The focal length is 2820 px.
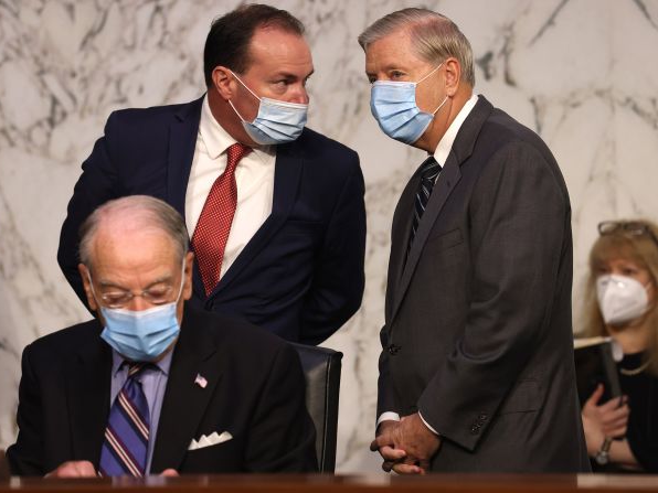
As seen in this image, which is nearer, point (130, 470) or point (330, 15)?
point (130, 470)

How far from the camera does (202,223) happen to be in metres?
7.40

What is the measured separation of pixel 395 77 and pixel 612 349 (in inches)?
109

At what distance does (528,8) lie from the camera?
32.8ft

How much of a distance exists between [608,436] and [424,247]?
274 centimetres

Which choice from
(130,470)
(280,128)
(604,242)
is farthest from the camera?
(604,242)

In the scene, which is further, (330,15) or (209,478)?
(330,15)

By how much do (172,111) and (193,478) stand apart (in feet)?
11.2

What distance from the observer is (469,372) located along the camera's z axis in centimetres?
613

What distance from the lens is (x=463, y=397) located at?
616cm

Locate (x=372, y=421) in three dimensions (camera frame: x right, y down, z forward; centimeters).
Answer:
(16, 63, 1008)

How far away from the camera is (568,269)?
252 inches

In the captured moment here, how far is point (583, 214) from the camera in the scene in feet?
32.8

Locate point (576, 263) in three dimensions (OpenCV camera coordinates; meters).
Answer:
(0.87, 0.06, 9.92)

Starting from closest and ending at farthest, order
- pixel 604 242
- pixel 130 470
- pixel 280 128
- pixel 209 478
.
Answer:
pixel 209 478 < pixel 130 470 < pixel 280 128 < pixel 604 242

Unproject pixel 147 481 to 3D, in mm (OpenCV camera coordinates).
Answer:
(-288, 373, 4468)

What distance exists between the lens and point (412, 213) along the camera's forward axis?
6763 mm

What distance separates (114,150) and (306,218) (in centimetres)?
58

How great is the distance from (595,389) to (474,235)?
2935 mm

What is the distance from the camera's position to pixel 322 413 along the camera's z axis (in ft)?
20.5

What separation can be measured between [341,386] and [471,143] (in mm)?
3585

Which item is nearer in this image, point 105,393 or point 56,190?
point 105,393

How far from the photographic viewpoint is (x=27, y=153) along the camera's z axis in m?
10.1
